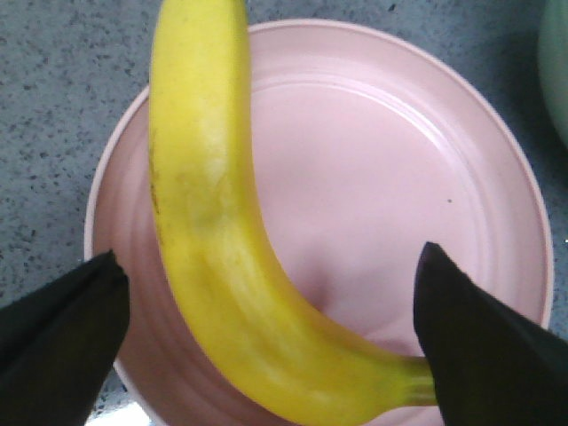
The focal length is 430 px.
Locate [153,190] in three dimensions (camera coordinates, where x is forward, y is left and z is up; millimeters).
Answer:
(137, 41, 1)

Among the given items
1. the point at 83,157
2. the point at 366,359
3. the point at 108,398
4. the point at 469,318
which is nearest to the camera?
the point at 469,318

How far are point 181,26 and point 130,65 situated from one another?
0.258 feet

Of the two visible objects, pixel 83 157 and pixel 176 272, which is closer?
pixel 176 272

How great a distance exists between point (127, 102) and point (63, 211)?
5.7cm

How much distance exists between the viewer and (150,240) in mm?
180

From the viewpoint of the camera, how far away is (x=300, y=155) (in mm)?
208

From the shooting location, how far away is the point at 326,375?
125 millimetres

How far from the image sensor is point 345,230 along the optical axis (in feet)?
0.666

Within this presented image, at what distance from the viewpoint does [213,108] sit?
136mm

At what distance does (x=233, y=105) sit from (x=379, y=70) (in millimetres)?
101

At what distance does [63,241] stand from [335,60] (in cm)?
14.6

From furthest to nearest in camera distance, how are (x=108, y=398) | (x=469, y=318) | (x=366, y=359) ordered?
(x=108, y=398) > (x=366, y=359) > (x=469, y=318)

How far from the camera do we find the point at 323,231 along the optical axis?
0.201m

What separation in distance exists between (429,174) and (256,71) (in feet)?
0.318

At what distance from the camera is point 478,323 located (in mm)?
82

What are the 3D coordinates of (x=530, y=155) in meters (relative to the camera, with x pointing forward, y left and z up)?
(0.235, -0.131, 0.020)

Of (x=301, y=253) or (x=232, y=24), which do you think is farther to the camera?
(x=301, y=253)

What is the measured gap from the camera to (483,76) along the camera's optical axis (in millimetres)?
243

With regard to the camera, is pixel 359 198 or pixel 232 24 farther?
pixel 359 198

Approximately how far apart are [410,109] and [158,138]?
131 mm

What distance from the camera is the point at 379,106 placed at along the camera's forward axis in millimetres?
217

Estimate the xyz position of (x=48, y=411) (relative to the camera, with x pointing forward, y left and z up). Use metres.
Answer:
(0.072, 0.039, -0.036)
